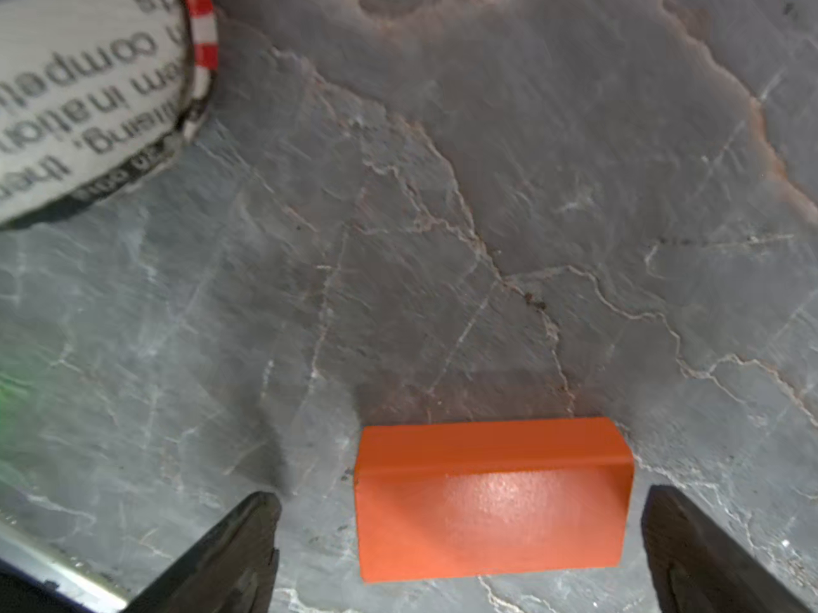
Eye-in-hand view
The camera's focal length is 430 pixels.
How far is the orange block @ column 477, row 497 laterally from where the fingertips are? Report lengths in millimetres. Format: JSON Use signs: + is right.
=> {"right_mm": 3}
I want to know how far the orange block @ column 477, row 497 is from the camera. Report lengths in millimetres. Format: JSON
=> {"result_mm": 91}
